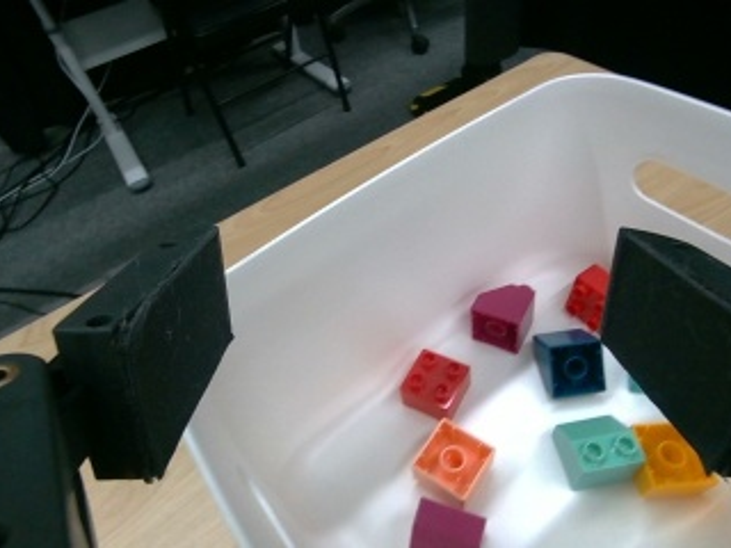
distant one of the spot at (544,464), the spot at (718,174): the spot at (544,464)
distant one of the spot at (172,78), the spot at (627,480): the spot at (172,78)
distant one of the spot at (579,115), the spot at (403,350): the spot at (403,350)
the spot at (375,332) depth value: 282 mm
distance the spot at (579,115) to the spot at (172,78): 2155 mm
